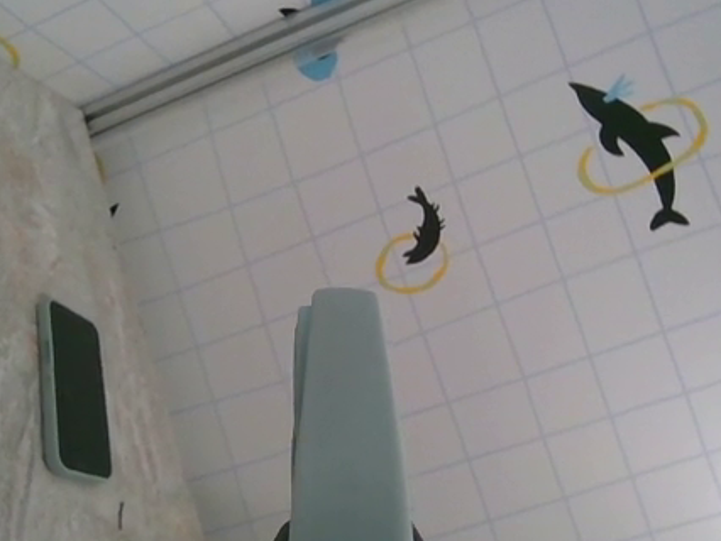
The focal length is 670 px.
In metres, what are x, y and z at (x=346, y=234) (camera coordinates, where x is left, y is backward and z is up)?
(0.017, -0.756, 0.040)

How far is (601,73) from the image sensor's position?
73.2 centimetres

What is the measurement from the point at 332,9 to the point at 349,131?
132mm

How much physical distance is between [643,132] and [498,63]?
17.1cm

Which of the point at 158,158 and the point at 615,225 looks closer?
the point at 615,225

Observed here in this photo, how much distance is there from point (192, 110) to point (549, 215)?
1.411 ft

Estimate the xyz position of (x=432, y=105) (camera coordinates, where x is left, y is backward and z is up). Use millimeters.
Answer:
(-79, -756, 182)

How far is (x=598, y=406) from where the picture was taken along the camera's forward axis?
27.43 inches

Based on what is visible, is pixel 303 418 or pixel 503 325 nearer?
pixel 303 418

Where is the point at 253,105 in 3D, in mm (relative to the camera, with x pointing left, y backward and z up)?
(126, -788, 192)

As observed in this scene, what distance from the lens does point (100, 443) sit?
0.53m

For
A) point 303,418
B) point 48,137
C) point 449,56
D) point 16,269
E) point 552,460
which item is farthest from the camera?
point 449,56

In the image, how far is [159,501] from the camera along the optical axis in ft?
1.99

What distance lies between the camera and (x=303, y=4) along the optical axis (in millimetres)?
751

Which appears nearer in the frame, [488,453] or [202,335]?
[488,453]

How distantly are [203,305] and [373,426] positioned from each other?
2.354ft

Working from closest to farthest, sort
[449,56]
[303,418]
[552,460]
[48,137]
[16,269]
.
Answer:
[303,418], [16,269], [48,137], [552,460], [449,56]

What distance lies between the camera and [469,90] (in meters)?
0.75

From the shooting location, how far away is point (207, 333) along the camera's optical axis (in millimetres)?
767

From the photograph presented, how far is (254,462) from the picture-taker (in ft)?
2.43

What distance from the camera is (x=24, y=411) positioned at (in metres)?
0.47

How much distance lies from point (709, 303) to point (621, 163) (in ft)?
0.56

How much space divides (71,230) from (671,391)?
2.046 ft
